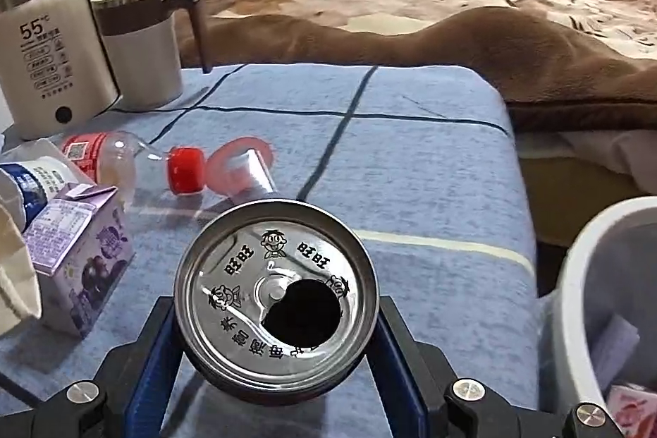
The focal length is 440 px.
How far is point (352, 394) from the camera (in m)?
0.162
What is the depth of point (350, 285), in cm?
9.7
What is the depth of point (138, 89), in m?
0.450
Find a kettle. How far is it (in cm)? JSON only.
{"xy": [52, 68], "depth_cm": 42.0}
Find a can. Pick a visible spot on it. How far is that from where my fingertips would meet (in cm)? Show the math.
Where the fingertips would meet: pixel (274, 320), depth: about 12.9 cm
Can: pixel (275, 287), depth: about 9.8 cm
Ahead = object depth - fingertip depth = 9.8 - 12.9 = -3.1 cm
Right of the fingertips: about 0.0 cm
Down from the fingertips: about -1.7 cm
Distance = sqrt(ahead^2 + right^2 + down^2) = sqrt((-3.1)^2 + 0.0^2 + (-1.7)^2) = 3.5 cm
